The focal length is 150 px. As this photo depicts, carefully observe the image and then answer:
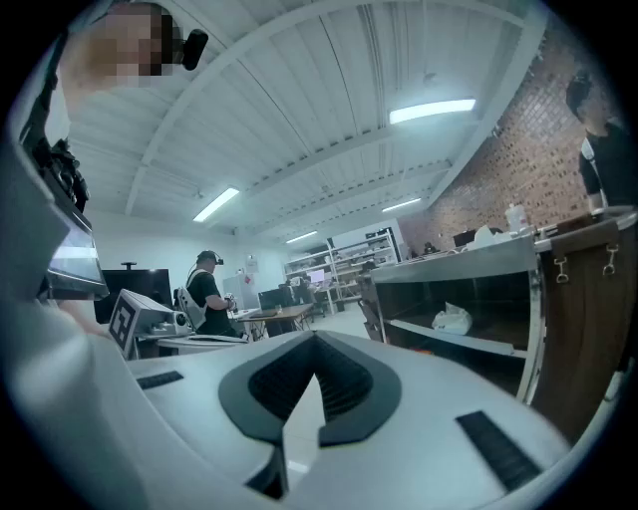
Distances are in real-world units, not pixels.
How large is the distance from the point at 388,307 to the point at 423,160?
308.6 cm

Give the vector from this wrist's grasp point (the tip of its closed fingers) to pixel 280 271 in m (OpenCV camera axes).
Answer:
(-1.149, 0.454, 4.353)

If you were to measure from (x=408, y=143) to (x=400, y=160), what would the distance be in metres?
0.436

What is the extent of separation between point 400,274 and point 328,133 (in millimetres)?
1910

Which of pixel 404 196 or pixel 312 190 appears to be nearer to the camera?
pixel 312 190

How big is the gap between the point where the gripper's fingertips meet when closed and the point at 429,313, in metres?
0.876

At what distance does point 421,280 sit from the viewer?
50.2cm

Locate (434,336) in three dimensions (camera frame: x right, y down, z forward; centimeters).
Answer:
(46.6, 32.9, 47.2)

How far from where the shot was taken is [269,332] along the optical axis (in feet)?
8.030

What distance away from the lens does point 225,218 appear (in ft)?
9.841

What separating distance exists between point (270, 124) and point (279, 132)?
16.9cm

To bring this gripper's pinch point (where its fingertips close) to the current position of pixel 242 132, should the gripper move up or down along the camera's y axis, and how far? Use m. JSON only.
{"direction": "up", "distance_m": 1.399}

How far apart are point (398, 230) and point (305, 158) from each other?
3.084 m

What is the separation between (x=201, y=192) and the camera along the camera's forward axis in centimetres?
195.6

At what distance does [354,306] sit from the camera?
12.308 ft

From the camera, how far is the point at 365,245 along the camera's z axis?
375.3 cm

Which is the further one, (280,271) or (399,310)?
(280,271)

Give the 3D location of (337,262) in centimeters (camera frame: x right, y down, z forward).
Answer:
(49.6, 20.3, 392.4)

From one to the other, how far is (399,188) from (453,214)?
4.551ft

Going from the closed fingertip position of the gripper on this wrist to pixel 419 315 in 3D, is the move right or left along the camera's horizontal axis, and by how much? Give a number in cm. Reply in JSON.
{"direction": "right", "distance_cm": 55.6}

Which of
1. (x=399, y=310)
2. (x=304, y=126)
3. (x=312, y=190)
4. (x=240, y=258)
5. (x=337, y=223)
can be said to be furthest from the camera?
(x=337, y=223)

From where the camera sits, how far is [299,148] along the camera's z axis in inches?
69.01

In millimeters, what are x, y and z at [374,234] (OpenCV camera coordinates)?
(1430, -521, 3696)

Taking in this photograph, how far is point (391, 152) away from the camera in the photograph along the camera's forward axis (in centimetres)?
206.4

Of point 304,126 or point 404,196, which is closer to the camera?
point 304,126

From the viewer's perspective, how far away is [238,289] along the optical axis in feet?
9.355

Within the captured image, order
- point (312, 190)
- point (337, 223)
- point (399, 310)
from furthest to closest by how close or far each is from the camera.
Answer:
1. point (337, 223)
2. point (312, 190)
3. point (399, 310)
